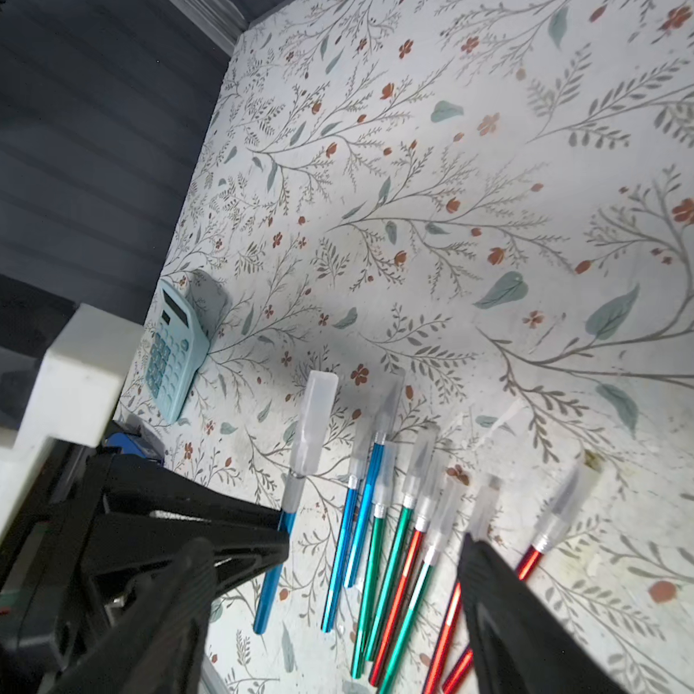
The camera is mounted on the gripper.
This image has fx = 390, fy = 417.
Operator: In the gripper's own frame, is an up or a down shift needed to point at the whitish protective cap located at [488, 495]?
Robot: Down.
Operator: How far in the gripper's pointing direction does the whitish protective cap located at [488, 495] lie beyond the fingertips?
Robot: Around 10.3 cm.
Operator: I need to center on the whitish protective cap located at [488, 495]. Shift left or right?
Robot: Right.
